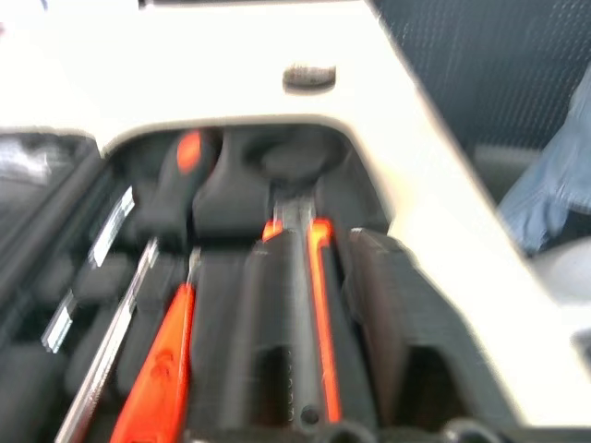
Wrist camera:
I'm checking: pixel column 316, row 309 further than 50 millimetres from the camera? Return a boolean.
True
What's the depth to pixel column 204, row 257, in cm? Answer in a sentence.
From the viewpoint of this photo, pixel column 204, row 257 is 14.1 centimetres away.
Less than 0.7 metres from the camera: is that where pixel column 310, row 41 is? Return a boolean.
True
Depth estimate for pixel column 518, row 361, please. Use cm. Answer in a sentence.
Pixel column 518, row 361 has a depth from the camera of 12.6 centimetres.
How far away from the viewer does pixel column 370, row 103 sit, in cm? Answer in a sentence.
Pixel column 370, row 103 appears at a camera distance of 29.6 centimetres.
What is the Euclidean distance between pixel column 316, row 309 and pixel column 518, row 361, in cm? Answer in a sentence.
The distance separating pixel column 316, row 309 and pixel column 518, row 361 is roughly 7.7 centimetres.
